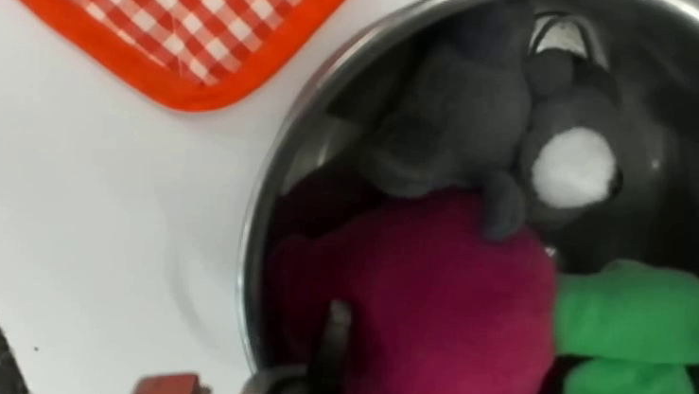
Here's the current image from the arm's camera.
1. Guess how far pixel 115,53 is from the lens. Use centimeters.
Roughly 18.2 centimeters from the viewpoint.
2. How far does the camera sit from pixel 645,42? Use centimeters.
16.9 centimeters, roughly.
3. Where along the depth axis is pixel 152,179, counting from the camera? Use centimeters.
I'd estimate 19.4 centimeters.
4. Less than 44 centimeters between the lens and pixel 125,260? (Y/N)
Y
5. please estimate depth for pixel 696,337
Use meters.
Maybe 0.151 meters.
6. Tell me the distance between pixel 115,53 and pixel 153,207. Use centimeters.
Best guess: 4.1 centimeters.
